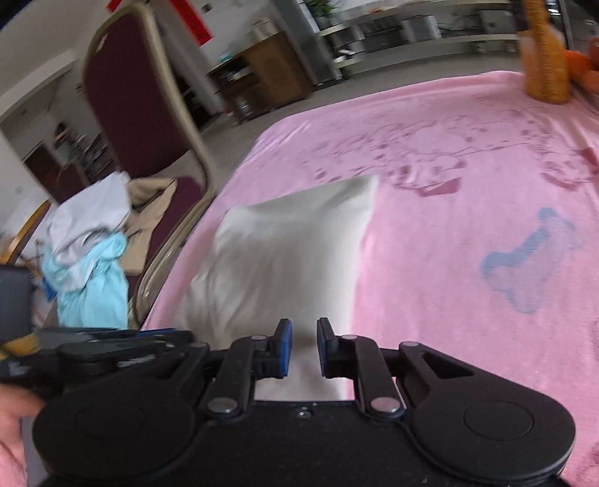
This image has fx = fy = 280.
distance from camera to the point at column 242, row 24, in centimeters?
Around 180.3 centimeters.

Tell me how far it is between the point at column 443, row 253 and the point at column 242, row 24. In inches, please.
Around 107.6 inches.

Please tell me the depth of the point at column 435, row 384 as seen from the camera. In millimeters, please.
Around 61 millimeters.

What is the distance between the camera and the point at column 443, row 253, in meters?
Around 0.209 meters.

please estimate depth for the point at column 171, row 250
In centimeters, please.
Around 42.7 centimeters.

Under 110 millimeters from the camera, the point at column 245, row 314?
No.

